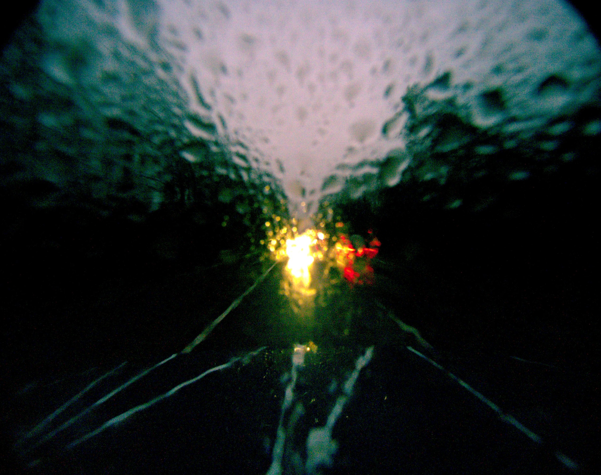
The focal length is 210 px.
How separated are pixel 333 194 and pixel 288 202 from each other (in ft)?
65.5

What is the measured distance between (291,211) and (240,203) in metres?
37.4

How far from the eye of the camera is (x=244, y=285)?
7886 millimetres

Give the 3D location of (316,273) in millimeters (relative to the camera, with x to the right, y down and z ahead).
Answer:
(688, 1573, 9814)

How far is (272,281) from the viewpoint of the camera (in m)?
8.20

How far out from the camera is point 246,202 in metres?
37.0

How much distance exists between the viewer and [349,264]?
41.2 feet

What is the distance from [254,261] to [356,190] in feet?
186

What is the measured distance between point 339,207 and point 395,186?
34.1 meters

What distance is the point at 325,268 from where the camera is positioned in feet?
36.8

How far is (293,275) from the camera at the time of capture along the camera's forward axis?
918 cm

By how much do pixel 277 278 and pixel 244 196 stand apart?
115 ft

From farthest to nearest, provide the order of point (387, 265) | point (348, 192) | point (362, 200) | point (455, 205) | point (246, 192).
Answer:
point (348, 192) → point (362, 200) → point (246, 192) → point (455, 205) → point (387, 265)

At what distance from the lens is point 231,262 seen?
51.5 feet

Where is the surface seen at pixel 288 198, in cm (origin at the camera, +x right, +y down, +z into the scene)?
(-408, -1287, 6617)

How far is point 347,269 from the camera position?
433 inches

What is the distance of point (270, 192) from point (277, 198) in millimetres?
10487

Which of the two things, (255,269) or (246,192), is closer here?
(255,269)

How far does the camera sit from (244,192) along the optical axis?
33691 millimetres

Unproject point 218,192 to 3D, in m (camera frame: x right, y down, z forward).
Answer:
(-8.47, -4.79, 21.49)

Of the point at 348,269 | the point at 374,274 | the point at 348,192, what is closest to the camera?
the point at 374,274

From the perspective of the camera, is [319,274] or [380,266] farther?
[380,266]

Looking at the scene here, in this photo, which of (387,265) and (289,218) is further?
(289,218)
